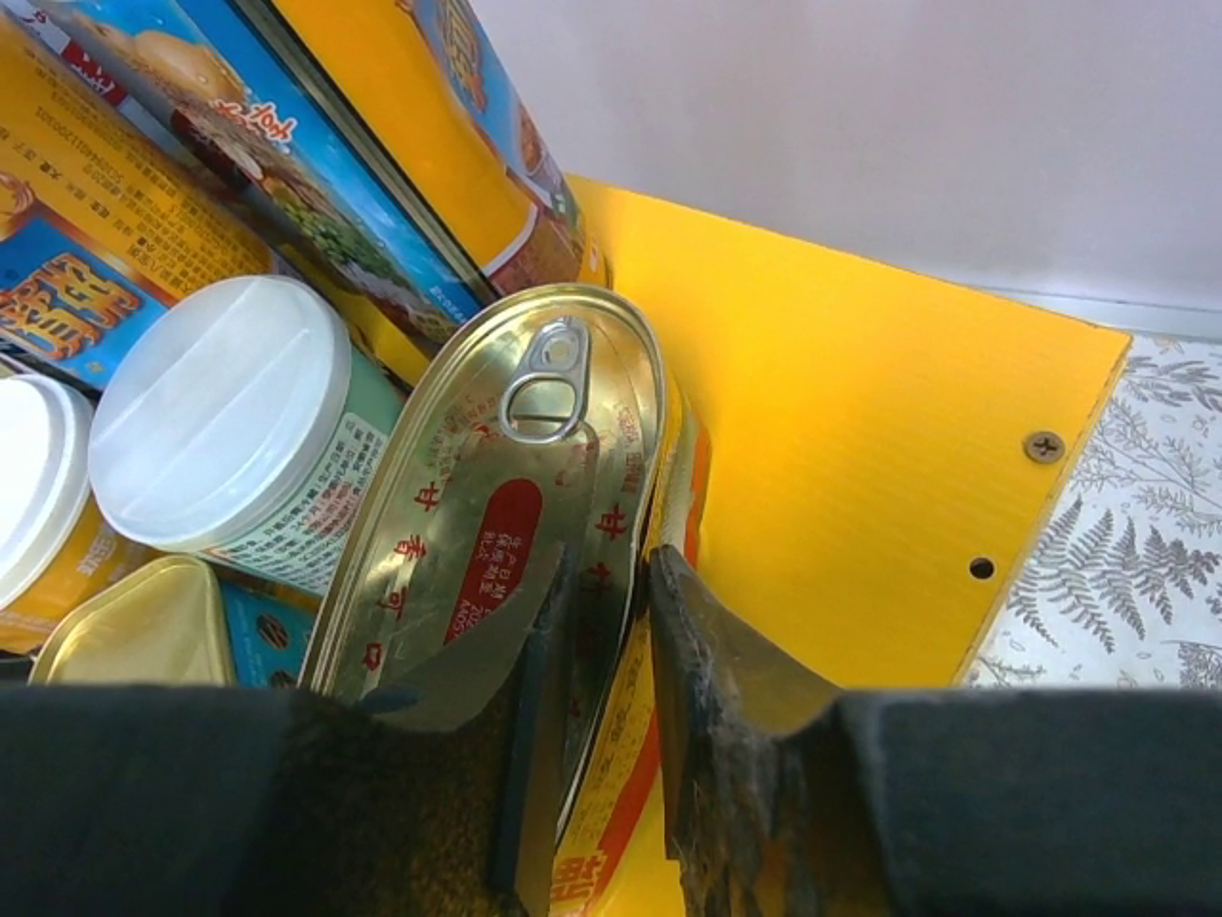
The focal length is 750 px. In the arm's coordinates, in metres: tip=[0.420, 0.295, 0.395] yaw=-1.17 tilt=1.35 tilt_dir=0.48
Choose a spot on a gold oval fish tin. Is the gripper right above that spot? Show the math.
Gold oval fish tin: at (531, 430)
Going straight down, the gripper lands at: (614, 560)
Offset right in the image: about -0.020 m
Offset up in the image: about 0.033 m
Image right, in the arm's axes = (cos(yaw), sin(yaw)) = (cos(-1.17), sin(-1.17)) = (0.390, -0.921)
Image up, in the arm's axes = (-sin(yaw), cos(yaw)) = (0.921, 0.390)
Move = offset right * image right + offset up * image up = -0.020 * (0.390, -0.921) + 0.033 * (0.921, 0.390) = (0.023, 0.031) m
Goal = tip + move = (0.420, 0.295) + (0.023, 0.031) = (0.443, 0.326) m
Distance to move = sqrt(0.023^2 + 0.031^2) = 0.039 m
Lined up (within 0.02 m)? 0.039 >= 0.02, so no
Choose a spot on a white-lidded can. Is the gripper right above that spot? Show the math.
White-lidded can: at (243, 421)
Going straight down, the gripper lands at: (614, 560)
Offset right in the image: about -0.073 m
Offset up in the image: about 0.030 m
Image right, in the arm's axes = (cos(yaw), sin(yaw)) = (cos(-1.17), sin(-1.17)) = (0.390, -0.921)
Image up, in the arm's axes = (-sin(yaw), cos(yaw)) = (0.921, 0.390)
Move = offset right * image right + offset up * image up = -0.073 * (0.390, -0.921) + 0.030 * (0.921, 0.390) = (-0.001, 0.079) m
Goal = tip + move = (0.420, 0.295) + (-0.001, 0.079) = (0.419, 0.374) m
Distance to move = sqrt((-0.001)^2 + 0.079^2) = 0.079 m
Lined up (within 0.02 m)? 0.079 >= 0.02, so no
